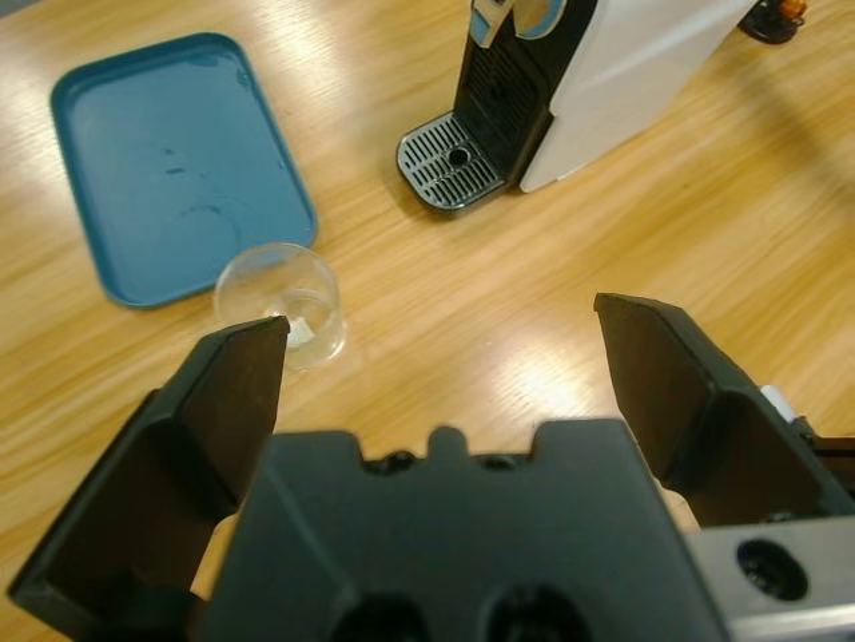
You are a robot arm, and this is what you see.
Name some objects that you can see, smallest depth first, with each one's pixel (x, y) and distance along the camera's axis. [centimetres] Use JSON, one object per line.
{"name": "black and white coffee machine", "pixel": [547, 88], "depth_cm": 25.8}
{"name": "blue tray", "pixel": [178, 162], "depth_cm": 33.8}

